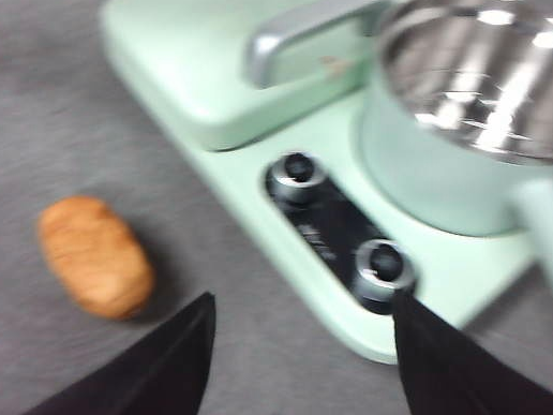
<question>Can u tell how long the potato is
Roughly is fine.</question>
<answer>10 cm</answer>
